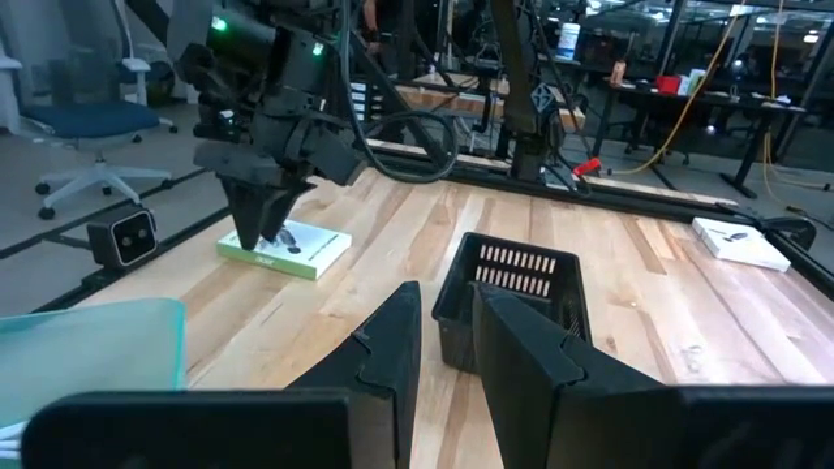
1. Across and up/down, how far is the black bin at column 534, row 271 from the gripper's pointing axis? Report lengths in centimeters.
10.7 to the right and 13.1 down
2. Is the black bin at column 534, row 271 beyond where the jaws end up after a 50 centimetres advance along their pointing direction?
no
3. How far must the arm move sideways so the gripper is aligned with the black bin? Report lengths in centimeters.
10.7 to the right
